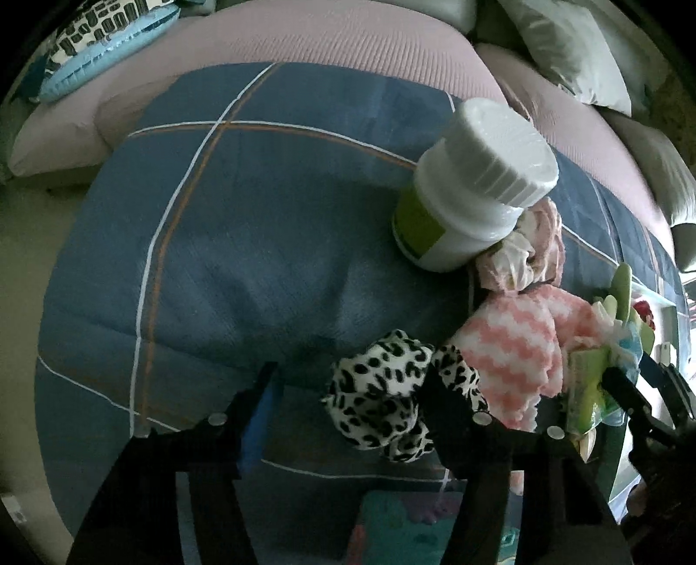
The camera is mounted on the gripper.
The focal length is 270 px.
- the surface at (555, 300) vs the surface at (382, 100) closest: the surface at (555, 300)
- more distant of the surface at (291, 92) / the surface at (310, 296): the surface at (291, 92)
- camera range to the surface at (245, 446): 2.7 in
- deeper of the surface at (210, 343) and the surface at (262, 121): the surface at (262, 121)
